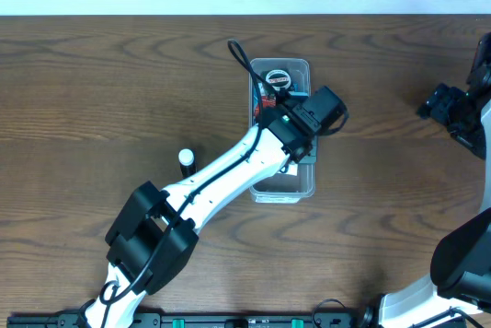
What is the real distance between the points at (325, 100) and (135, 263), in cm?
35.3
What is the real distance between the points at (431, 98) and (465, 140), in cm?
9.5
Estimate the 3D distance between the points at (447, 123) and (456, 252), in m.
0.318
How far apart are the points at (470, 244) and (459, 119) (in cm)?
29.4
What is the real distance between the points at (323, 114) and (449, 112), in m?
0.257
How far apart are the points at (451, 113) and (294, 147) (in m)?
0.323
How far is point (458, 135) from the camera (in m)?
0.704
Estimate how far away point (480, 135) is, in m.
0.692
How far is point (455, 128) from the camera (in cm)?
69.8
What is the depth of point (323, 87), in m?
0.621
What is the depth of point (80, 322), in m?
0.682
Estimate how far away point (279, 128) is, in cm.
56.7
